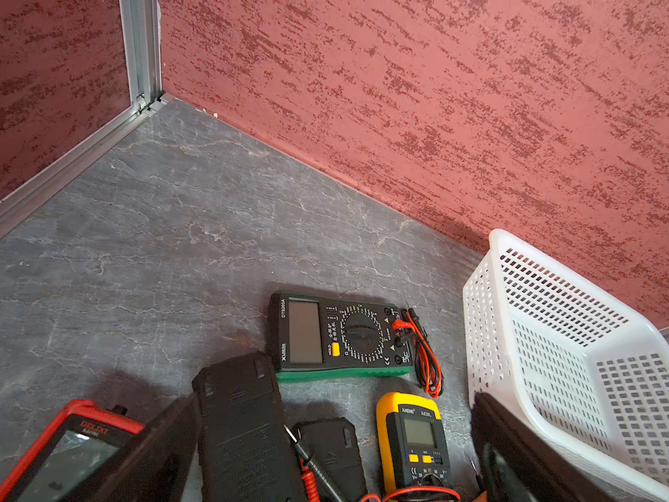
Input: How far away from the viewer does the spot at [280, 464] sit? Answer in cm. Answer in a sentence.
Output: Measured from the camera, the spot at [280, 464] is 20.4 centimetres away.
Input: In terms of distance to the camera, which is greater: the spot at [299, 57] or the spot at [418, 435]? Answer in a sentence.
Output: Of the spot at [299, 57] and the spot at [418, 435], the one with the larger depth is the spot at [299, 57].
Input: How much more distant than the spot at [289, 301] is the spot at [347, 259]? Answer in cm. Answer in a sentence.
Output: The spot at [347, 259] is more remote from the camera than the spot at [289, 301] by 10.3 centimetres.
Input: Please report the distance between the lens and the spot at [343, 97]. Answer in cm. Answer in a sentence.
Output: From the lens, the spot at [343, 97] is about 43.1 centimetres away.
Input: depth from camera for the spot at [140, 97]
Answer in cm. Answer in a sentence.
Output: The spot at [140, 97] sits 44.6 centimetres from the camera.
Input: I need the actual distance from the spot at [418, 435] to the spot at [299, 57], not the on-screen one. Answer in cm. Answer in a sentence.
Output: The actual distance between the spot at [418, 435] and the spot at [299, 57] is close to 46.7 centimetres.
